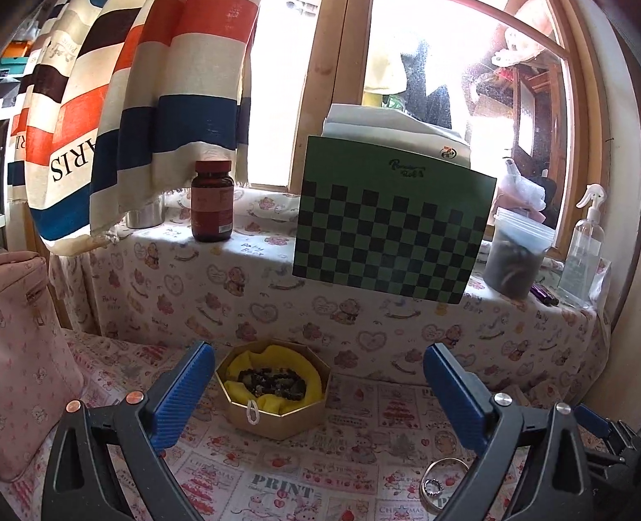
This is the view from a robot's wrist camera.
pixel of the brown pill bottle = (213, 201)
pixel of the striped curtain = (131, 97)
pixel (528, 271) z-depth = 24.9 cm.
